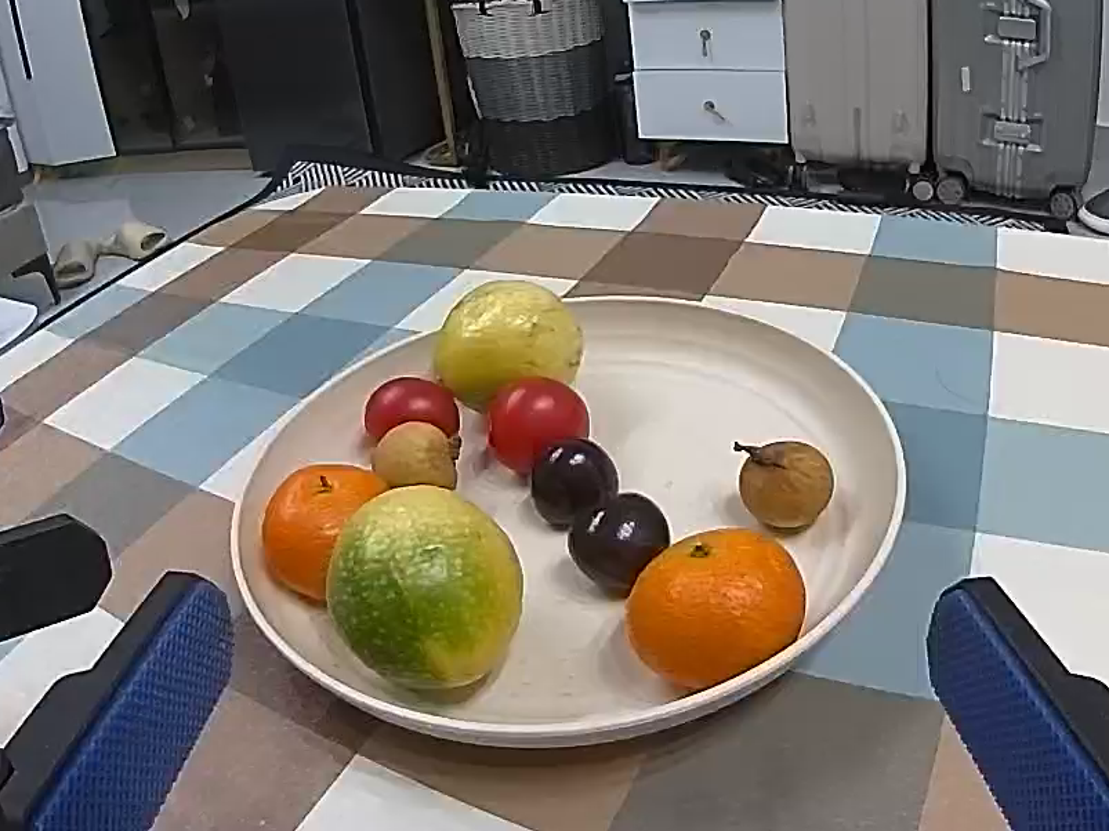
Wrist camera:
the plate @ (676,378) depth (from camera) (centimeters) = 33.4
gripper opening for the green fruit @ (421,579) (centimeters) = 5.0
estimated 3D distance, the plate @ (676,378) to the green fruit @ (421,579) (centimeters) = 16.5
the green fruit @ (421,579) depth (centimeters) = 19.4
